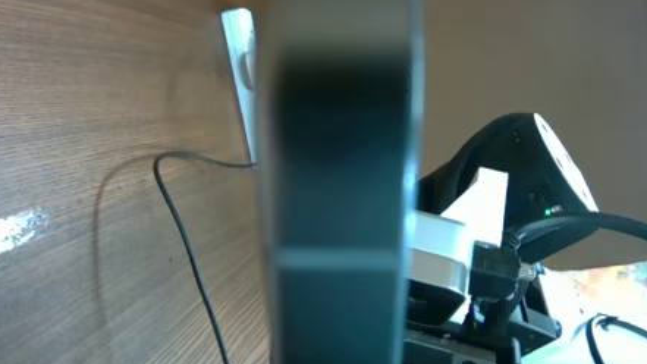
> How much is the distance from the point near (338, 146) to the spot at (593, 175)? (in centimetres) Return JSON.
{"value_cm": 101.0}
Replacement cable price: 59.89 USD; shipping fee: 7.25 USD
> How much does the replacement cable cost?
The replacement cable costs 59.89 USD.
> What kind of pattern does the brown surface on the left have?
It has a streaky wood-grain pattern.
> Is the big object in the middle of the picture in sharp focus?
No, it is very blurry.
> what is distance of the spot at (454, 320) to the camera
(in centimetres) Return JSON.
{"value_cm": 19.0}
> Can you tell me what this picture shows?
A blurry dark vertical shape fills the middle, with a wood-grain surface and a thin dark cable on the left and black, white and silver equipment with a cable on the right.
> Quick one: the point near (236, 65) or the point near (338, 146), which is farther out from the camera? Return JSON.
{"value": "point near (236, 65)"}
